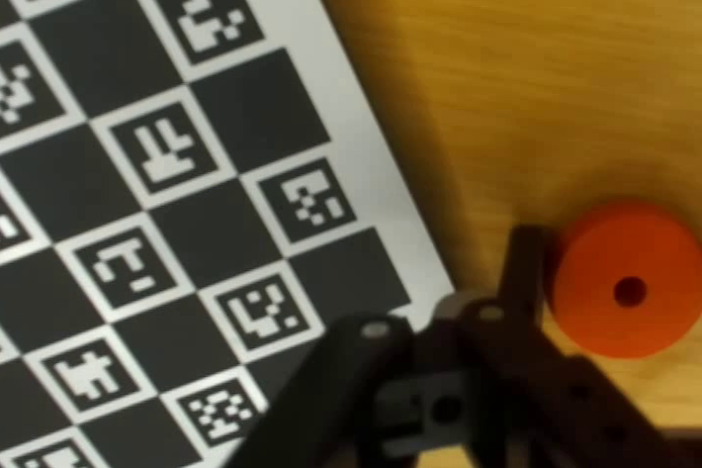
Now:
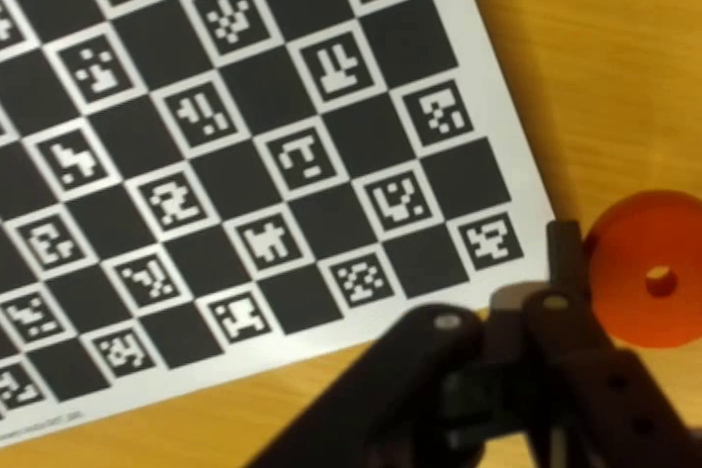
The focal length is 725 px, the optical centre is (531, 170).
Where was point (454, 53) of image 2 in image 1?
[323, 124]
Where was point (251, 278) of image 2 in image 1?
[71, 422]
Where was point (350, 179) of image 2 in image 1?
[196, 290]
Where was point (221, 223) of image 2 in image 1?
[21, 356]
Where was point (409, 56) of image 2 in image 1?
[263, 131]
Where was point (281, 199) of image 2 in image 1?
[102, 320]
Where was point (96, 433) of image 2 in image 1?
out of view
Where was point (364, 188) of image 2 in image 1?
[215, 299]
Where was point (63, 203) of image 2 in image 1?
out of view
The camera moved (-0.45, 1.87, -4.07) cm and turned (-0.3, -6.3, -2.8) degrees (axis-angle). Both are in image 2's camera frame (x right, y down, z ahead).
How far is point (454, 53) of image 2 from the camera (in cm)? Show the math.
Same point in image 1: (323, 124)
Lens distortion: small
Without the rotation = (323, 124) rotated by (0.3, 6.3, 2.8) degrees = (409, 113)
Parallax in y = 113 - 53 = 60 px
Pixels from centre = 113 - 170 = -57 px
Depth = (focal length * move down - pixels from centre * move ahead) / parallax = (725 * 1.87 - (-57) * (-4.07)) / 60 = (1355.75 - 231.99) / 60 = 1123.76 / 60 = 18.7 cm
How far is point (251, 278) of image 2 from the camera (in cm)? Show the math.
Same point in image 1: (71, 422)
Lens distortion: small
Without the rotation = (71, 422) rotated by (0.3, 6.3, 2.8) degrees = (166, 383)
Parallax in y = 383 - 278 = 105 px
Pixels from centre = 383 - 170 = 213 px
Depth = (focal length * move down - pixels from centre * move ahead) / parallax = (725 * 1.87 - 213 * (-4.07)) / 105 = (1355.75 - (-866.91)) / 105 = 2222.66 / 105 = 21.2 cm
